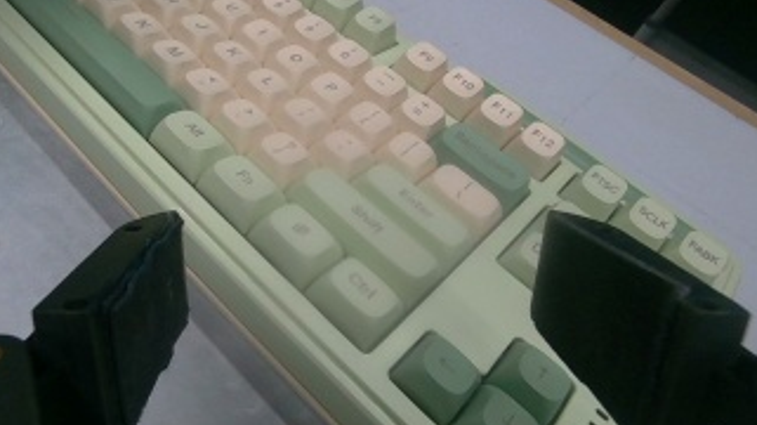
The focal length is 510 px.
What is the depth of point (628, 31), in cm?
144.9
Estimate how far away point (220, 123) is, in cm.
16.6
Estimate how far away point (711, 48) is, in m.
1.334
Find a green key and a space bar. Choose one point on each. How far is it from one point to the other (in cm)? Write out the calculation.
Green key: at (437, 376), depth: about 12.5 cm
Space bar: at (135, 90), depth: about 16.3 cm
Offset across the image: about 11.8 cm
Depth offset = 16.3 - 12.5 = 3.8 cm
Total distance = sqrt(offset across the image^2 + depth offset^2) = sqrt(11.8^2 + 3.8^2) = 12.4 cm
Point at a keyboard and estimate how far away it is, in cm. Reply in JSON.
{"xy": [364, 175], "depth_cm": 16.4}
